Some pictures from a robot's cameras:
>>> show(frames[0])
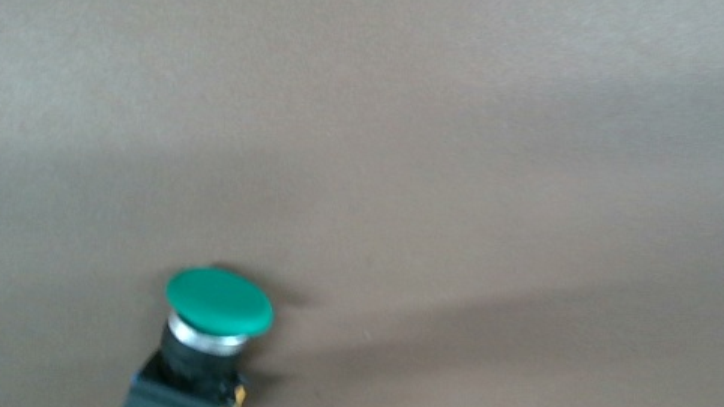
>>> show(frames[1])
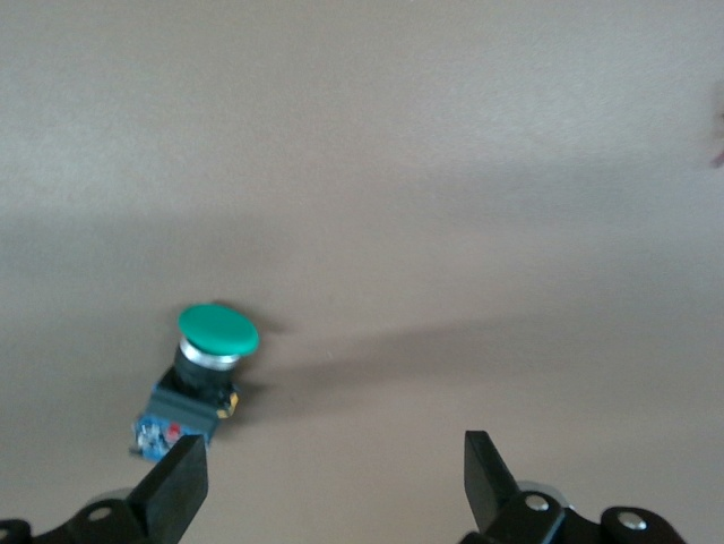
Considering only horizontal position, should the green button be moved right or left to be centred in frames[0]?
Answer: Right
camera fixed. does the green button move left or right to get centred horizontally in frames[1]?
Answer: Right
